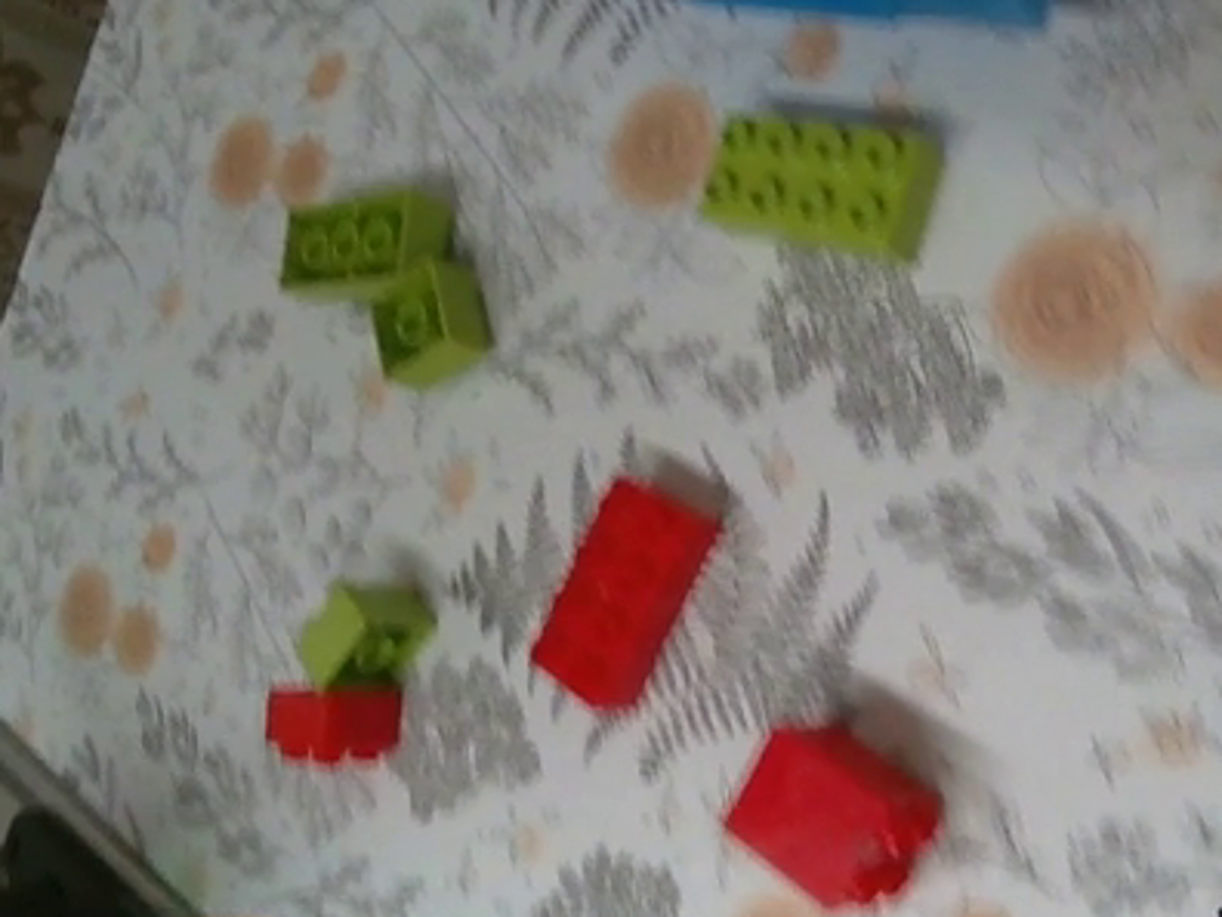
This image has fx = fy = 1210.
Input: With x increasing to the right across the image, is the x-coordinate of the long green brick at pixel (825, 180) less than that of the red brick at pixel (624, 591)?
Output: no
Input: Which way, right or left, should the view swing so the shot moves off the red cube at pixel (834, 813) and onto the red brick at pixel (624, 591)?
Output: left
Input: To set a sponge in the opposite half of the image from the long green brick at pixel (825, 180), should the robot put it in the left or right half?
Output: left
